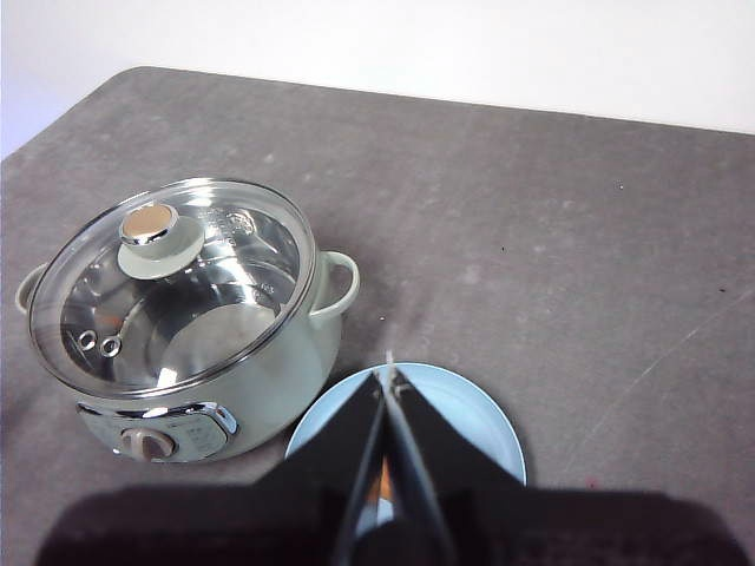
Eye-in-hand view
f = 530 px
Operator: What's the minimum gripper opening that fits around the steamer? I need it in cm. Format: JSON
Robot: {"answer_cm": 22.8}
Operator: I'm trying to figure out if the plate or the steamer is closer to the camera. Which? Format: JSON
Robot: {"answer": "steamer"}
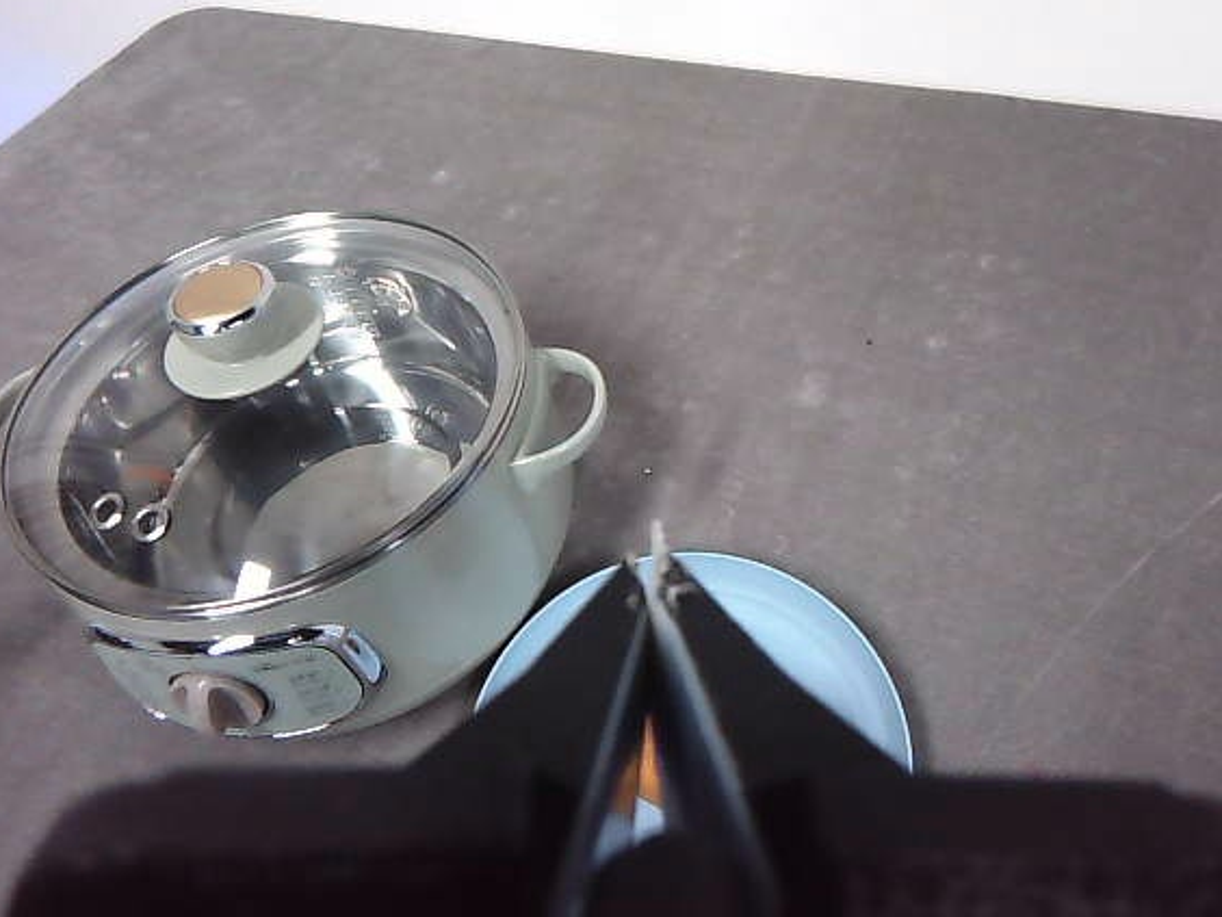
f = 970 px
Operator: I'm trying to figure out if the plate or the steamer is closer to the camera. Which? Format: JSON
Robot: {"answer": "steamer"}
